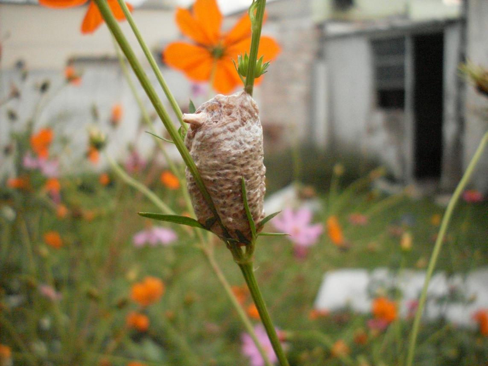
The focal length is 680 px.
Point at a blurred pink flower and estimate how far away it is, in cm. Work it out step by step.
Pixel: (299, 226)
Endpoints: (278, 215), (318, 238)
Apparent size = sqrt((318 - 278)^2 + (238 - 215)^2) = 46 px
Real size ≈ 5.2 cm
Depth = focal length * real size / apparent size = 680 * 5.2 / 46 = 76.9 cm
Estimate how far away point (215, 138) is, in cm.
23.3
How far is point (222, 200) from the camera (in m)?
0.235
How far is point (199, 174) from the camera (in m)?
0.234
